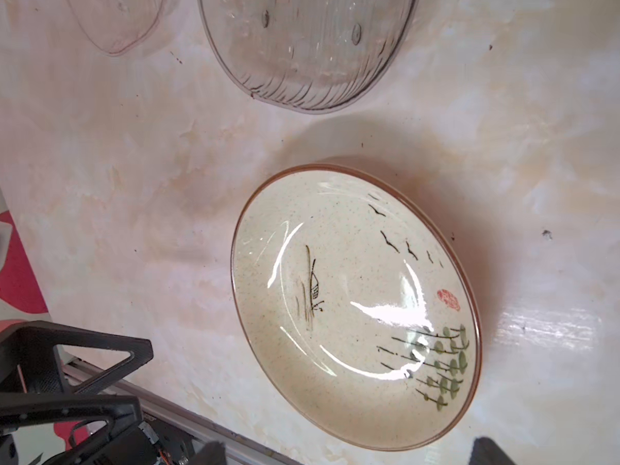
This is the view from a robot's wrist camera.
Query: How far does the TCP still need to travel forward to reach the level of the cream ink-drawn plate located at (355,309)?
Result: 14.2 cm.
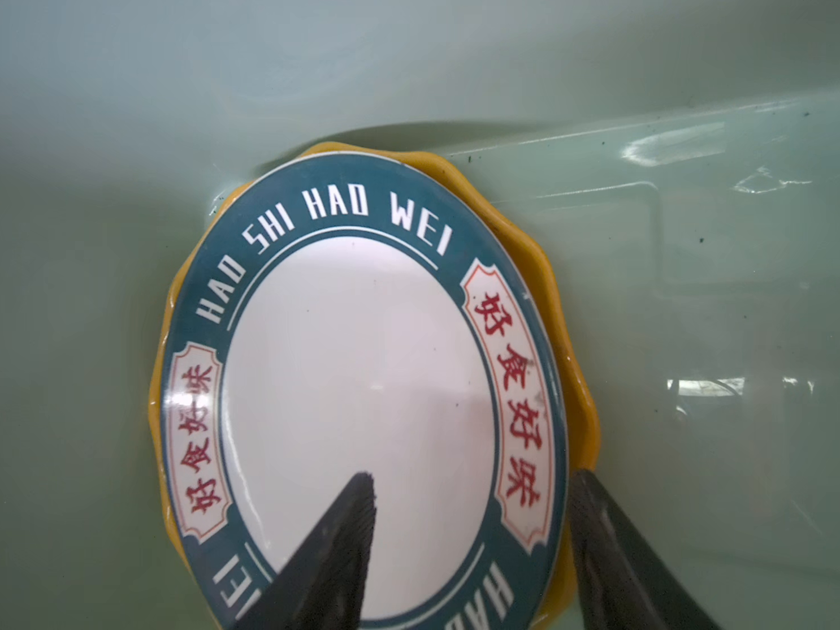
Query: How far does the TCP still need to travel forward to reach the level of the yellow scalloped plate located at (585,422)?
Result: 2.3 cm.
